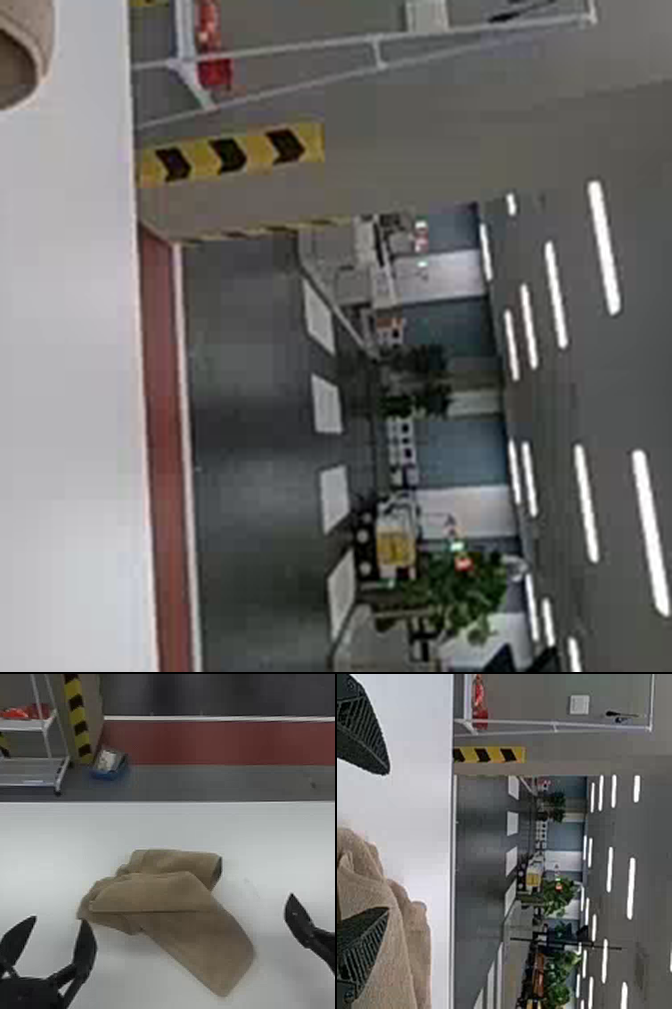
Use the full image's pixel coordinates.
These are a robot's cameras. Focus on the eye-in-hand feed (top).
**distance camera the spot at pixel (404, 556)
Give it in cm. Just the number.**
863.1

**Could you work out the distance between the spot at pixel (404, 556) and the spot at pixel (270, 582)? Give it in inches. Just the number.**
180.3

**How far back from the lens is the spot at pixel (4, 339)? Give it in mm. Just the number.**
385

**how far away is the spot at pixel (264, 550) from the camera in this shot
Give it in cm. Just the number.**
432.2

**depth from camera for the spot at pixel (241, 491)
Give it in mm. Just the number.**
3907

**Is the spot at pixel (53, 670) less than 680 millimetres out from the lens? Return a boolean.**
True

